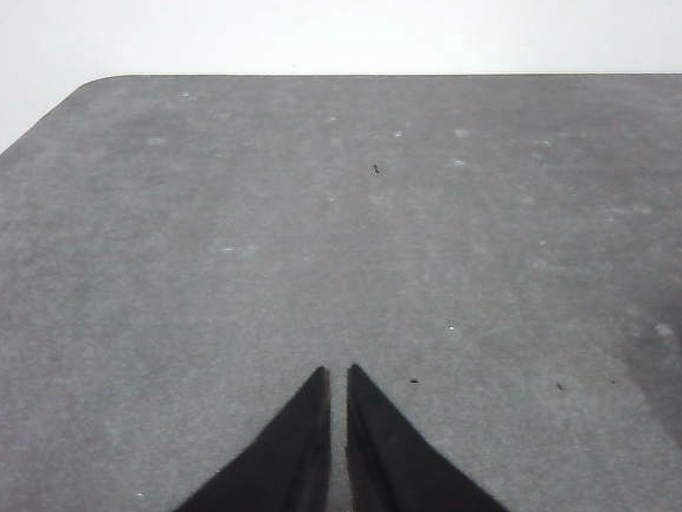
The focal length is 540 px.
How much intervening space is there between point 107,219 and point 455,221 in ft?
0.852

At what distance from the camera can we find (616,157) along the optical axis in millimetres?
500

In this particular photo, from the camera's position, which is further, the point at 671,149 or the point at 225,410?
the point at 671,149

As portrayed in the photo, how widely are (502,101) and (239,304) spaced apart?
0.440 meters

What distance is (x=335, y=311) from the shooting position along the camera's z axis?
31.7cm

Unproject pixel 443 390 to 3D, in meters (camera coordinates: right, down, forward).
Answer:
(0.051, 0.067, 0.269)

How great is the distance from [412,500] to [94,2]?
2.381 feet

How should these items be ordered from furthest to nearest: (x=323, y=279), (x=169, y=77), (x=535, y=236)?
1. (x=169, y=77)
2. (x=535, y=236)
3. (x=323, y=279)

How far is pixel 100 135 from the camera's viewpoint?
530 mm

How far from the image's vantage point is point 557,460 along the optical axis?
23.7 centimetres

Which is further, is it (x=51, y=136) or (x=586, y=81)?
(x=586, y=81)

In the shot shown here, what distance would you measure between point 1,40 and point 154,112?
0.811 feet

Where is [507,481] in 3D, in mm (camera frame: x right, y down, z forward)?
(70, 95, 228)

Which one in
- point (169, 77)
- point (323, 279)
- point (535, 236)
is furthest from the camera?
point (169, 77)

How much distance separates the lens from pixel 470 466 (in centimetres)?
23.4

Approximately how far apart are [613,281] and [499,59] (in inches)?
17.79

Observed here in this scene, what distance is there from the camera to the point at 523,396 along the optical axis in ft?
0.874

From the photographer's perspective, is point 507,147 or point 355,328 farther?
point 507,147

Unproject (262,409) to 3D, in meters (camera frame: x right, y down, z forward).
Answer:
(-0.038, 0.073, 0.258)

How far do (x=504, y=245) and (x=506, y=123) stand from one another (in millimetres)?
238

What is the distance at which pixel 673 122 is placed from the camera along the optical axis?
0.573 meters

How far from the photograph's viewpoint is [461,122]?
0.568 meters

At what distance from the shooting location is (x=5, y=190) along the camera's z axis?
0.437 metres
